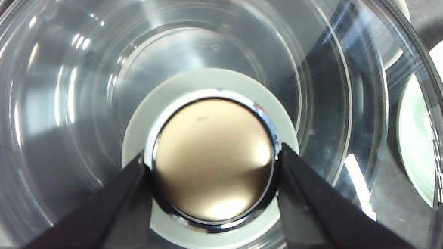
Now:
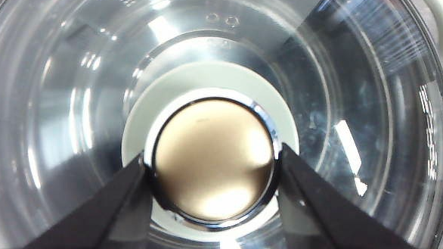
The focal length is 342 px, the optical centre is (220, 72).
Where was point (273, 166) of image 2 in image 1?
moved
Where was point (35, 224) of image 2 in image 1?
[24, 194]
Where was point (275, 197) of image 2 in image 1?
moved
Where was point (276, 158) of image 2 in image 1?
moved
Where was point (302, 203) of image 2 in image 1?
on the gripper
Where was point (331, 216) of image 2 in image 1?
on the gripper
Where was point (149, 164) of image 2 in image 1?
moved
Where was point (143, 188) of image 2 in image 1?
on the gripper
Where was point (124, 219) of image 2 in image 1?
on the gripper
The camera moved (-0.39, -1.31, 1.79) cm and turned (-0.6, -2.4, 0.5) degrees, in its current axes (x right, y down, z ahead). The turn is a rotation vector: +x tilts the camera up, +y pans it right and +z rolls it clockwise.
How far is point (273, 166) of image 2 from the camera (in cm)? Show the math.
In image 1: it moved, so can't triangulate
Estimated depth ≈ 11.2 cm
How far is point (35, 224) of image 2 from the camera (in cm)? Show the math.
In image 1: (24, 194)
Lens distortion: small
Without the rotation = (24, 194) rotated by (0.6, 2.4, -0.5) degrees = (44, 189)
Disparity in y = 189 − 224 = -35 px
Pixels from centre = 189 − 72 = 117 px
Depth = (focal length × move down − pixels from centre × move ahead) / disparity = (342 × (-1.31) − 117 × 1.79) / (-35) = (-448.02 − 209.43) / (-35) = -657.45 / (-35) = 18.8 cm
